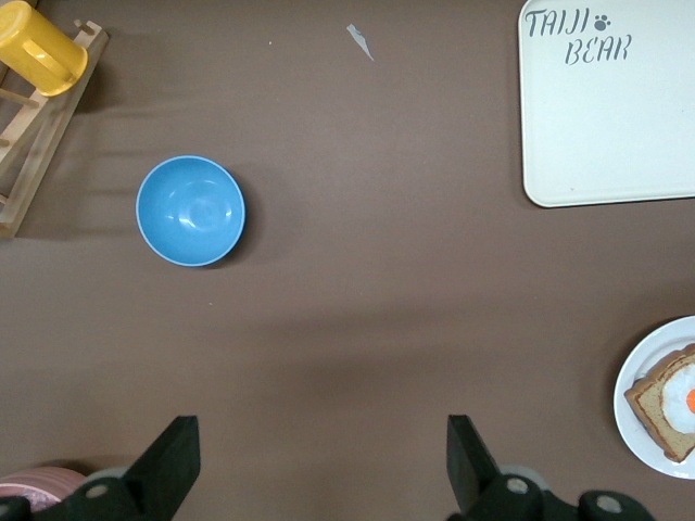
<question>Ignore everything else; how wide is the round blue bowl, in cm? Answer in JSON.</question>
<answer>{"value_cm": 12.9}</answer>
